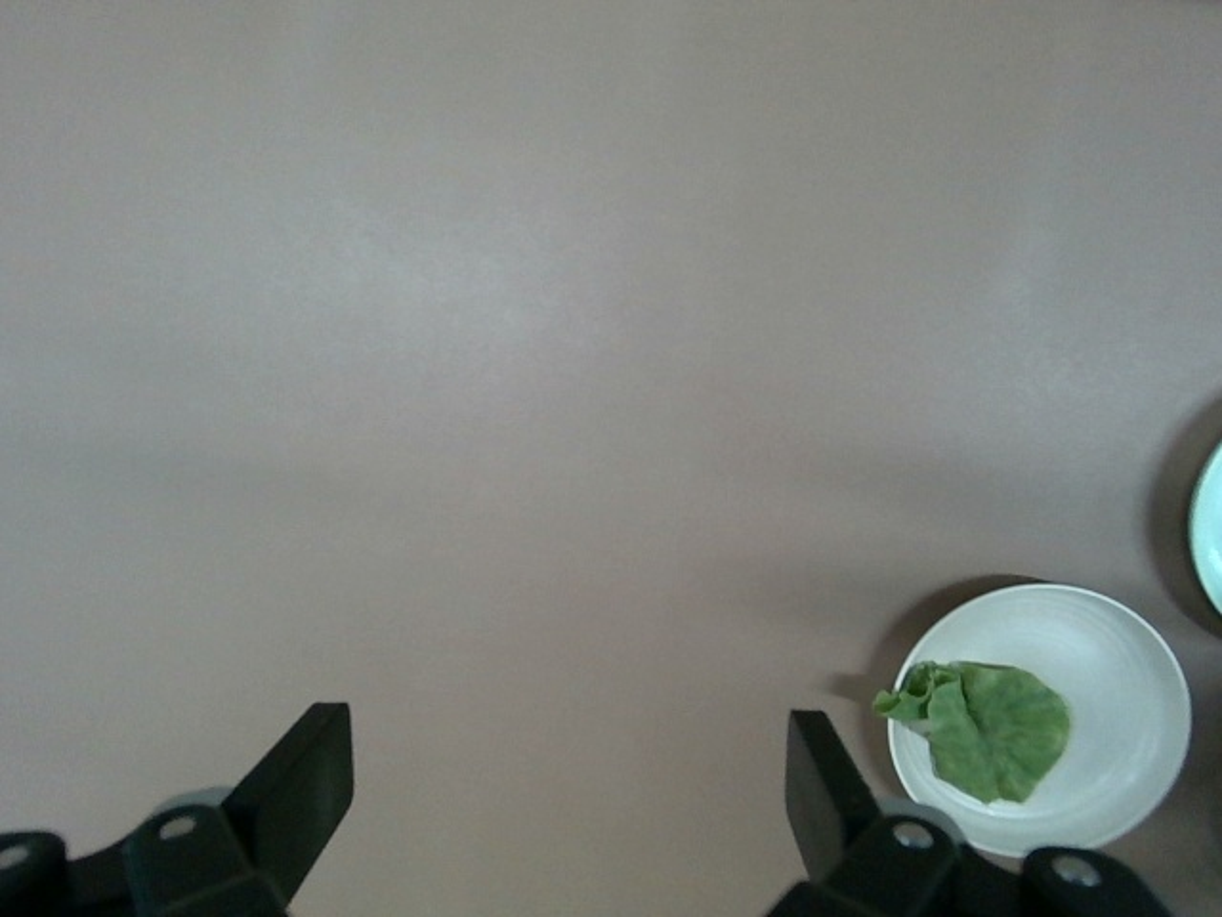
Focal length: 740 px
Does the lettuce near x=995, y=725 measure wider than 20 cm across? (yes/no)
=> no
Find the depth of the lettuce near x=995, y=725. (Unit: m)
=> 0.510
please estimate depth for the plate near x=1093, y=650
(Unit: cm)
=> 50.8
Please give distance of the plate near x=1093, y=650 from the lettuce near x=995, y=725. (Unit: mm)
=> 85
